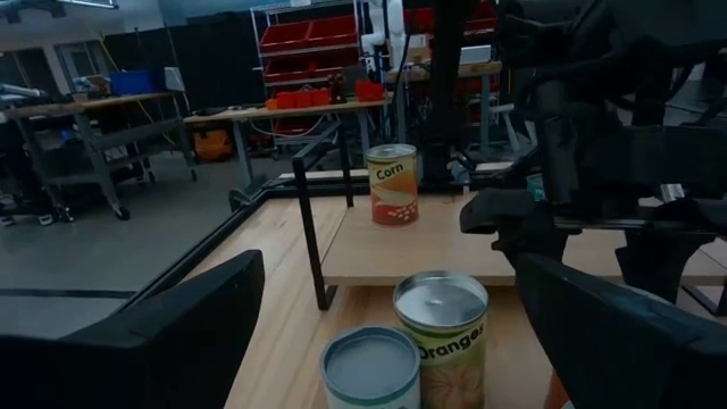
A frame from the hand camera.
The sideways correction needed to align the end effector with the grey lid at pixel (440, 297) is 0.044 m to the right.
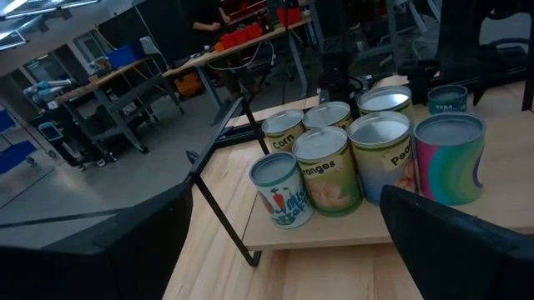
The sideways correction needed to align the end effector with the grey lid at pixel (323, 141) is 0.055 m to the right.
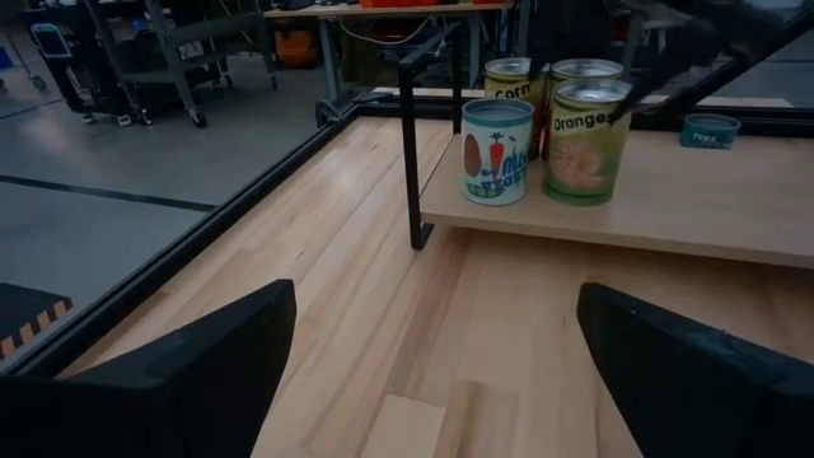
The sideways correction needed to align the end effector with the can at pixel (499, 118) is 0.069 m to the right.
